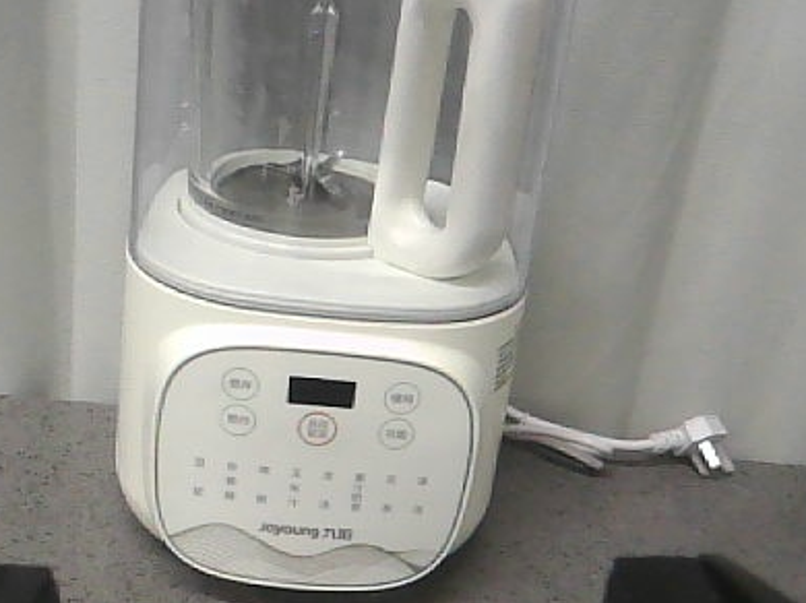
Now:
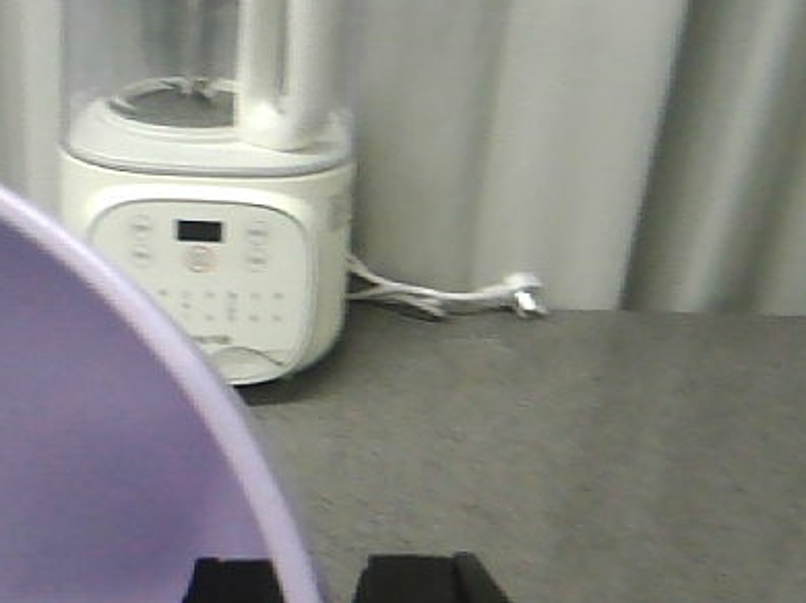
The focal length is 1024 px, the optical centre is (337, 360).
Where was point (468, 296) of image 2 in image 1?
[633, 444]
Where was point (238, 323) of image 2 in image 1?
[365, 513]
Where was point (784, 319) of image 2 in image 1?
out of view
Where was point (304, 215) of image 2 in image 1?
[466, 375]
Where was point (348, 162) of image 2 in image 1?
[521, 296]
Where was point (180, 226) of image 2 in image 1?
[295, 384]
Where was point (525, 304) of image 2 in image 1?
[711, 459]
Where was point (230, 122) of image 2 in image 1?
[364, 232]
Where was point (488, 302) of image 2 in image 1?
[658, 451]
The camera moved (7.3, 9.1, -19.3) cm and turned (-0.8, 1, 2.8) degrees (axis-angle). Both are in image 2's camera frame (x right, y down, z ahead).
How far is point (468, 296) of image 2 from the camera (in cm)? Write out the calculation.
Match in image 1: (633, 444)
Lens distortion: small
With the camera's turn undone = (633, 444) rotated by (0.8, -1, -2.8) degrees = (617, 415)
Disparity in x = 617 − 468 = 149 px
Pixels from centre = 617 − 337 = 280 px
Depth = (focal length × move right − pixels from centre × move ahead) / disparity = (1024 × 7.3 − 280 × (-19.3)) / 149 = (7475.2 − (-5404)) / 149 = 12879.2 / 149 = 86.4 cm
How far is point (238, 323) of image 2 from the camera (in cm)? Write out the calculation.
Match in image 1: (365, 513)
Lens distortion: small
With the camera's turn undone = (365, 513) rotated by (0.8, -1, -2.8) degrees = (354, 497)
Disparity in y = 497 − 323 = 174 px
Pixels from centre = 497 − 360 = 137 px
Depth = (focal length × move down − pixels from centre × move ahead) / disparity = (1024 × 9.1 − 137 × (-19.3)) / 174 = (9318.4 − (-2644.1)) / 174 = 11962.5 / 174 = 68.8 cm
